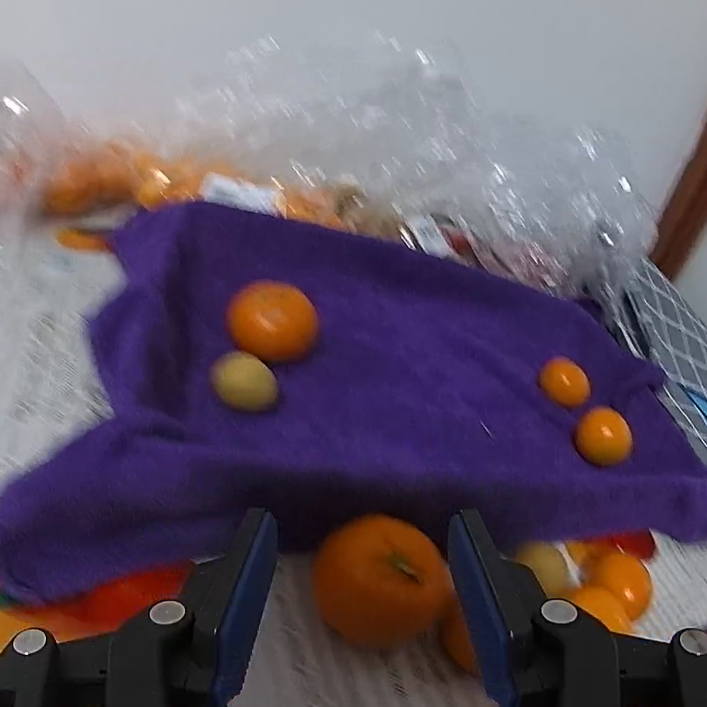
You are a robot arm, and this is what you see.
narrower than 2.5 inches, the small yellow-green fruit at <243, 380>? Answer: yes
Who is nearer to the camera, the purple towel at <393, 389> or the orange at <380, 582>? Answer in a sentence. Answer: The orange is the nearer one.
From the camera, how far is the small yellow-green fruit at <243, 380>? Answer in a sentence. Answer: I'd estimate 7.3 inches.
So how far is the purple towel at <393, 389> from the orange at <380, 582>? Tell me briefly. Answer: About 5.2 inches apart.
